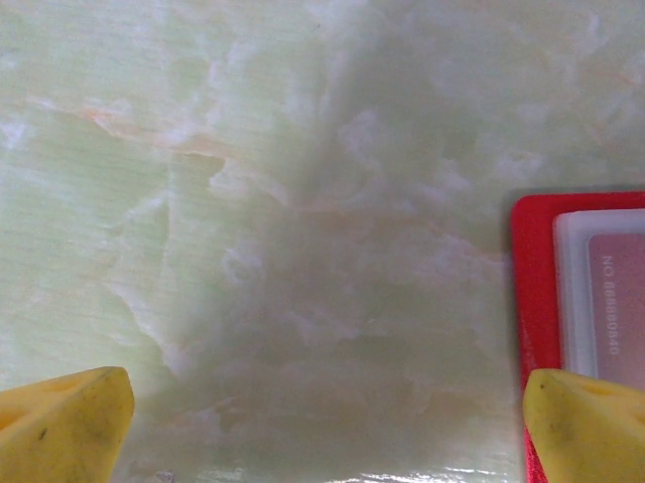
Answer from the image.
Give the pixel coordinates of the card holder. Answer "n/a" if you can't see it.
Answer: (x=534, y=292)
